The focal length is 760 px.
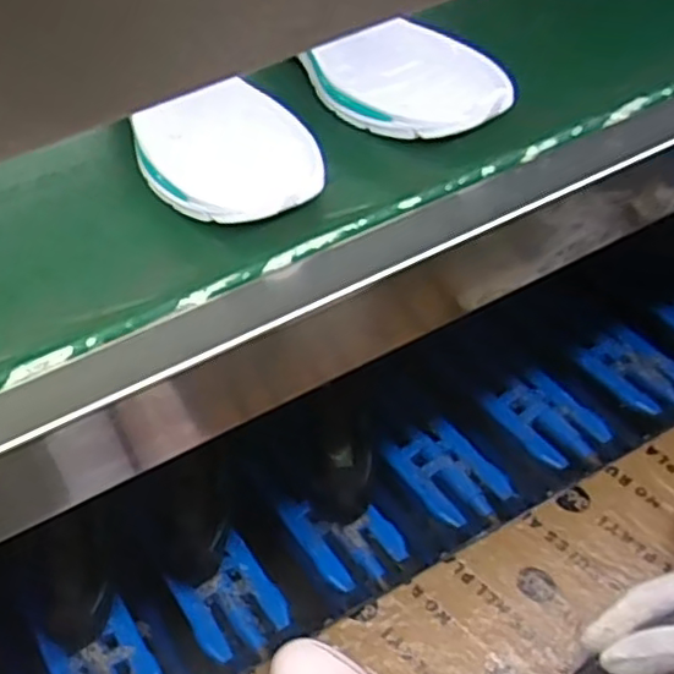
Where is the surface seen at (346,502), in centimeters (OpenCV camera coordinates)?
(0.2, 16.2, 74.3)

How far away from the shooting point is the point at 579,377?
40.41 inches

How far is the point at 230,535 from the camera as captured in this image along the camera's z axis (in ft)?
2.590

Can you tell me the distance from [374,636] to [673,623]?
271 millimetres

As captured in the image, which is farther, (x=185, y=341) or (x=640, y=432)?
(x=640, y=432)

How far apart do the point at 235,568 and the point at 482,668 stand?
24.3 cm

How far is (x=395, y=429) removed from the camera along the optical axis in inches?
34.95

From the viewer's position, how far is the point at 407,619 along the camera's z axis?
2.335ft

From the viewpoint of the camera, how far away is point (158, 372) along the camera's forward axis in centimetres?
40.2

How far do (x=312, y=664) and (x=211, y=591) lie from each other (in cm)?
14.9

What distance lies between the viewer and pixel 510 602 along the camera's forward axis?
0.729m

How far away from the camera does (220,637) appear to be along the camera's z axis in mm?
709

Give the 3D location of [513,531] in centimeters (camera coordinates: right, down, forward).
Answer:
(15.9, 19.2, 78.1)

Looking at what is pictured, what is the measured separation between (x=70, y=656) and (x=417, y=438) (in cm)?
43.7

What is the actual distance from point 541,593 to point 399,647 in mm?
140

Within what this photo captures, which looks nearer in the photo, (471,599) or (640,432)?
(471,599)

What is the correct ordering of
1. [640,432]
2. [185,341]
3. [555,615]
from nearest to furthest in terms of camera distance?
1. [185,341]
2. [555,615]
3. [640,432]

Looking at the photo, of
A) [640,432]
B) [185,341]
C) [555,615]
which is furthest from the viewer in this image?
[640,432]

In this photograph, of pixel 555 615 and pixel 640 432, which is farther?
pixel 640 432

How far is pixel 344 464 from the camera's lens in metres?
0.747

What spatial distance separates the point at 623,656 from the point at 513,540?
271 mm

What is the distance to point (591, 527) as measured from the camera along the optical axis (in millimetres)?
794

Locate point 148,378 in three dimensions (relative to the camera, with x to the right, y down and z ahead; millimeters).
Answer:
(-104, 24, 399)
